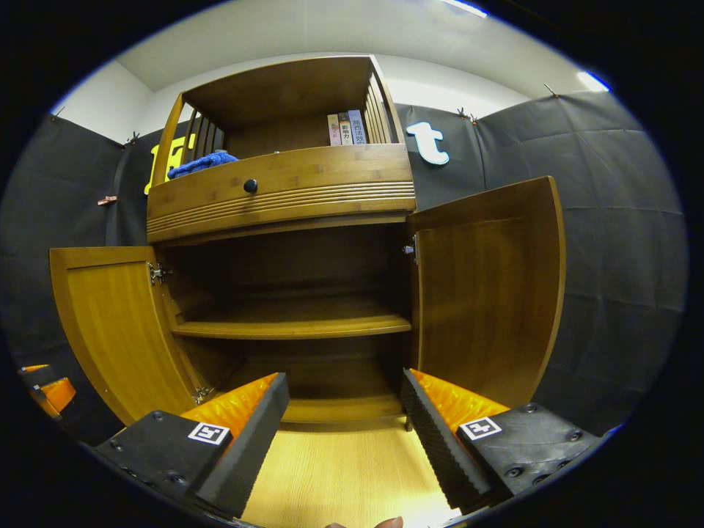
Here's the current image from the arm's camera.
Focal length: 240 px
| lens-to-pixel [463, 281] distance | 26.4 centimetres |
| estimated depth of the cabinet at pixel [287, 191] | 38.3 centimetres |
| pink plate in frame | false |
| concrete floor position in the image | not in frame |
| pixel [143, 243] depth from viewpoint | 37.1 centimetres |
